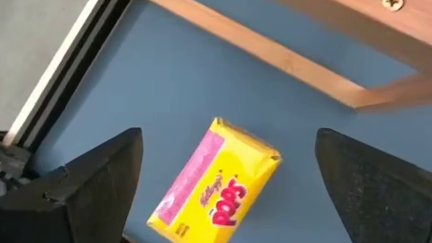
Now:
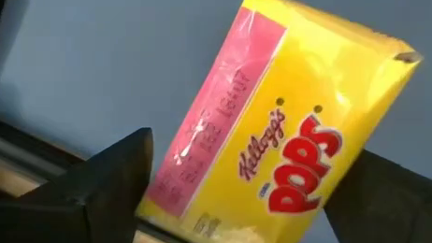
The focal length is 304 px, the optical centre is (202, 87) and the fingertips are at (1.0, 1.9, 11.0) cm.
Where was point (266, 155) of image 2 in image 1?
[213, 195]
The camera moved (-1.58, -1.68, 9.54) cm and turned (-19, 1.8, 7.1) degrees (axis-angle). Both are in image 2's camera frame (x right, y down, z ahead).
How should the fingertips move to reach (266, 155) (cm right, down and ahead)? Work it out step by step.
Same point in image 1: (213, 195)
Lens distortion: small
With the camera's turn undone = (213, 195) rotated by (19, -1.8, -7.1) degrees = (209, 89)
Parallax in y = 89 - 155 = -66 px
Pixels from centre = 89 - 87 = 2 px
Depth = (focal length * move down - pixels from centre * move ahead) / parallax = (304 * (-1.68) - 2 * 9.54) / (-66) = (-510.72 - 19.08) / (-66) = -529.8 / (-66) = 8.0 cm
Right of the camera = (x - centre x) * depth / focal length = (266 - 202) * 8.0 / 304 = 1.7 cm
Down from the camera = (y - centre y) * depth / focal length = (155 - 87) * 8.0 / 304 = 1.8 cm
Offset = (right, down, depth) - fingertips = (1.7, 1.8, 8.0) - (1.0, 1.9, 11.0) = (0.7, -0.1, -3.0) cm
If I closed now, would that point be between the fingertips? maybe
